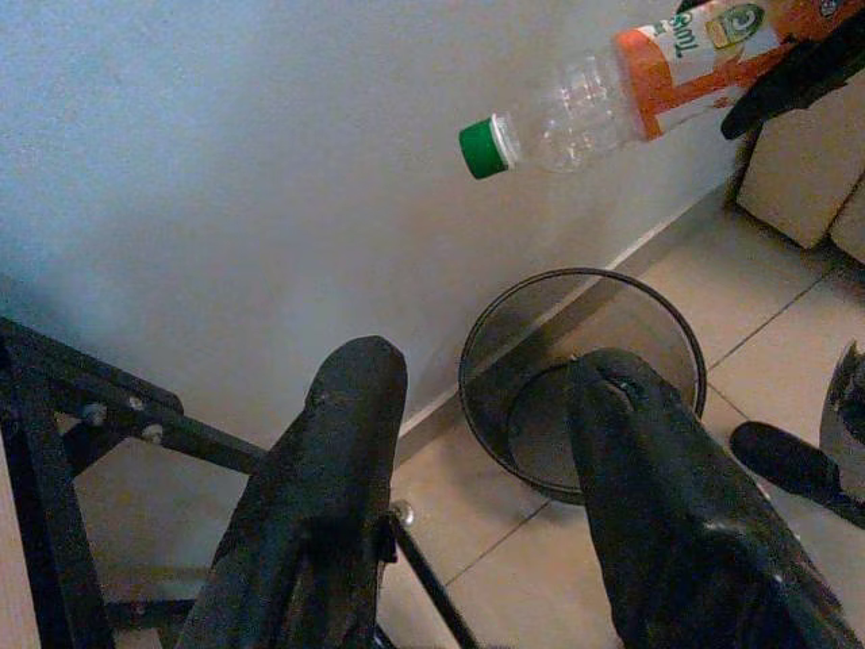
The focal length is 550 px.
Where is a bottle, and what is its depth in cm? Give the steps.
Position in the image: (677, 68)
Edge pixels: (642, 28), (682, 121)
Apparent span = √((682 - 642)² + (121 - 28)²) = 101 px
Actual span ≈ 4.5 cm
Distance from the camera = focal length × actual span / apparent span = 550 × 4.5 / 101 = 24.5 cm
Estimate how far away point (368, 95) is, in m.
0.393
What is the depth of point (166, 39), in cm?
29.6
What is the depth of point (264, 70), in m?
0.338
